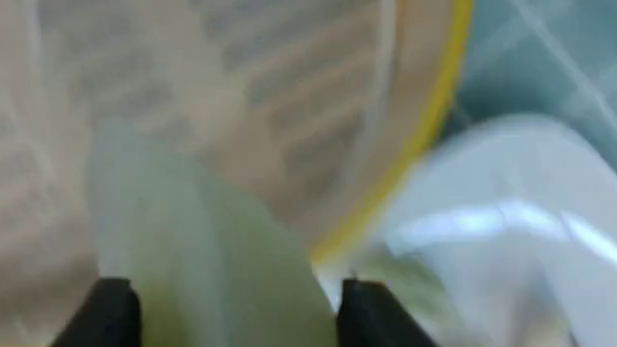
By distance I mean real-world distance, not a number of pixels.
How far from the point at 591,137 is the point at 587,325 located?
75 mm

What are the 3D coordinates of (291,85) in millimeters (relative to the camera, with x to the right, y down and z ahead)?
(-6, -31, 313)

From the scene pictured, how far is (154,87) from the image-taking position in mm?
300

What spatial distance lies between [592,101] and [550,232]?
0.058 metres

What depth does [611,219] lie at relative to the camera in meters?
0.360

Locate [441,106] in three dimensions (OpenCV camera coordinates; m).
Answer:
(0.041, -0.021, 0.288)

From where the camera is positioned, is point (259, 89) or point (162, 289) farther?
point (259, 89)

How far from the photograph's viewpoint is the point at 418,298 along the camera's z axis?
0.343 meters

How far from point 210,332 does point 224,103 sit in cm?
21.2

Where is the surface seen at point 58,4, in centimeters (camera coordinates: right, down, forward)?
(-8.2, -5.6, 28.8)

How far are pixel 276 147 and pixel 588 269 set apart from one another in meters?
0.141

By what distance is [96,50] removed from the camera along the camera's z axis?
0.962 feet

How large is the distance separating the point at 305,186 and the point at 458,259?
77 millimetres

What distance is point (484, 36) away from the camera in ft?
1.199

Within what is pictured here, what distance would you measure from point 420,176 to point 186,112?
8.9cm

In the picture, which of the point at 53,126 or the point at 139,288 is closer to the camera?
the point at 139,288

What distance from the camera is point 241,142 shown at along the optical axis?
0.308 meters

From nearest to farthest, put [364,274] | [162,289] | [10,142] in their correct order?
[162,289]
[10,142]
[364,274]

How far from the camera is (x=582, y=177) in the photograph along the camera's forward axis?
1.157 feet

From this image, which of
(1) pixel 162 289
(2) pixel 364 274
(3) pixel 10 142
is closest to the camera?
(1) pixel 162 289

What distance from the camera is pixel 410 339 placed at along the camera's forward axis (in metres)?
0.101

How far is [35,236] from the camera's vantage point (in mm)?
282

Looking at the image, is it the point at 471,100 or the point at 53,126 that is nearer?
the point at 53,126
